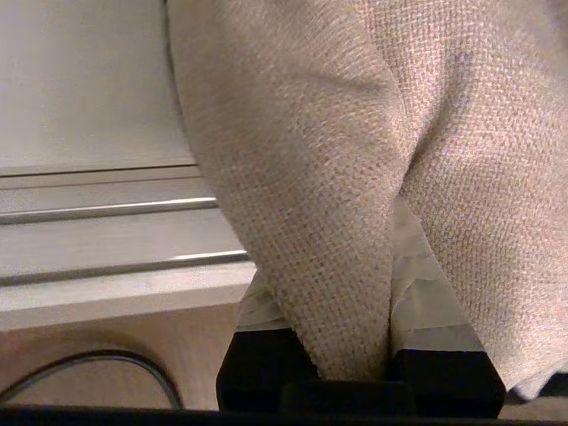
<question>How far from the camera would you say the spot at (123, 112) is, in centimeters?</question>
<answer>Roughly 28.9cm.</answer>
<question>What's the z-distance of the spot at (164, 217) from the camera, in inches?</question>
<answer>11.4in.</answer>
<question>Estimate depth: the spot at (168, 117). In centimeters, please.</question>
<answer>It's roughly 29.4cm from the lens.</answer>
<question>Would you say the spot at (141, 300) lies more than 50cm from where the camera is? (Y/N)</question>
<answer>N</answer>
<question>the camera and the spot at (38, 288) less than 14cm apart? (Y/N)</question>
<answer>N</answer>
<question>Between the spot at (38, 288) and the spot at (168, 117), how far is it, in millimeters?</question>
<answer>Around 151mm, point to point.</answer>
